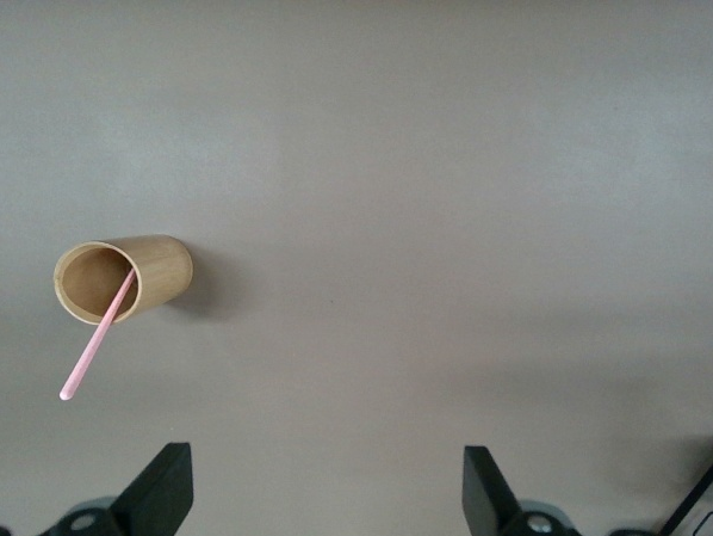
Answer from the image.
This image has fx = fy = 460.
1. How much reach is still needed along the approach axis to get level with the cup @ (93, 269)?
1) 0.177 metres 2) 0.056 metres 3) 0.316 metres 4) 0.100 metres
3
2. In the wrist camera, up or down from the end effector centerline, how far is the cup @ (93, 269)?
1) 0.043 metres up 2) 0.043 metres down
1
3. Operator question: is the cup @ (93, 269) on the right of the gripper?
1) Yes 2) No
2
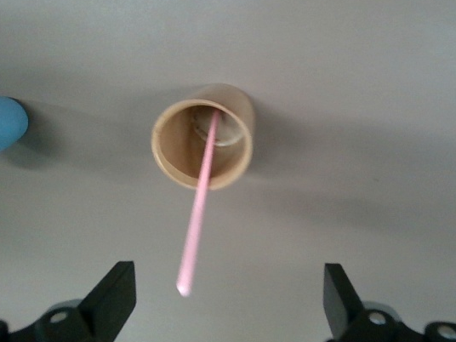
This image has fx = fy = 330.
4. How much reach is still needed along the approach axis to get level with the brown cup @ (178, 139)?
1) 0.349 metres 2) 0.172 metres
2
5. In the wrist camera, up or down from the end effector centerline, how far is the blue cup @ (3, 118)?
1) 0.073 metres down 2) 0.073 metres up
2
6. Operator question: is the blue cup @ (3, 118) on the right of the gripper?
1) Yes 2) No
2
